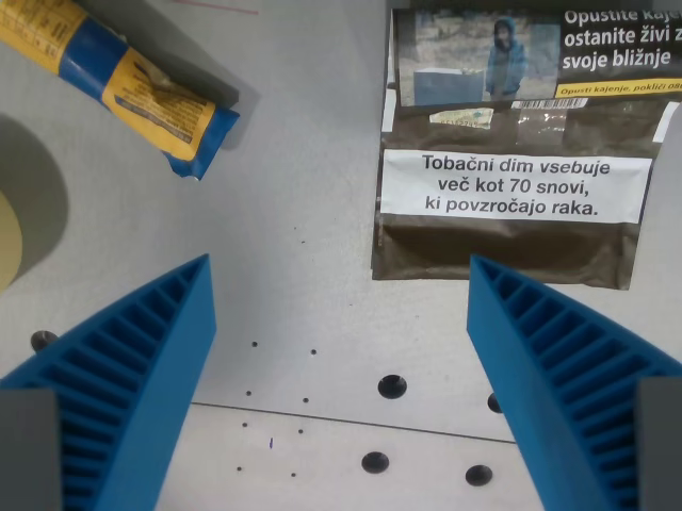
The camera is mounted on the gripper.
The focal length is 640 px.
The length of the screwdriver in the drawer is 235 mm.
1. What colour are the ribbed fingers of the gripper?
The ribbed gripper fingers are blue.
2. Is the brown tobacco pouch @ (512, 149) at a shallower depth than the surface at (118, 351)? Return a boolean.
false
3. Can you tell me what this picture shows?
A gripper with two ribbed fingers is over a light grey surface with holes in it, where a brown tobacco pouch with Slovenian health warnings and a yellow and blue packet are lying.
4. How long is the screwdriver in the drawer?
The screwdriver in the drawer is 235 mm long.
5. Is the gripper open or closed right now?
The gripper is open, with a wide gap between its fingers.
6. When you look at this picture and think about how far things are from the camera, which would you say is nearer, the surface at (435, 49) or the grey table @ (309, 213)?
surface at (435, 49)
